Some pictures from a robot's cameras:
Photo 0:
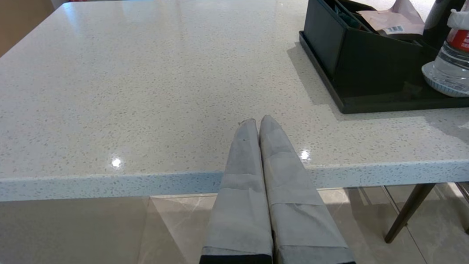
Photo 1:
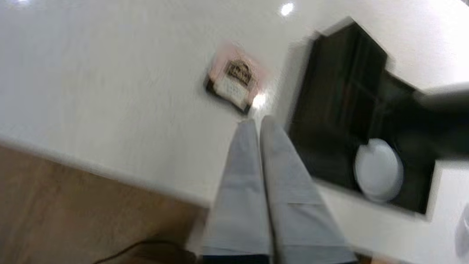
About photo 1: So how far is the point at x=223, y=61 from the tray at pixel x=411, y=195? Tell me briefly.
Somewhere around 47.1 centimeters.

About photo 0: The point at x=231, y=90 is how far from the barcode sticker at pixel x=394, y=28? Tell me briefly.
I'd say 24.9 centimeters.

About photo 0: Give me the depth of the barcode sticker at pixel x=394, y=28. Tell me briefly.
Around 41.6 centimeters.

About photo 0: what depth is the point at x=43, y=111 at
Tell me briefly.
I'd estimate 39.2 centimeters.

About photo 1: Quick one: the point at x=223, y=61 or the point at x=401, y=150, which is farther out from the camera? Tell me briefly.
Looks like the point at x=401, y=150.

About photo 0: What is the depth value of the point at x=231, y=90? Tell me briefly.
43.5 centimeters or so.

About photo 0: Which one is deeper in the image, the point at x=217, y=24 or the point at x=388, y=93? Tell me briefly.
The point at x=217, y=24 is the farther one.

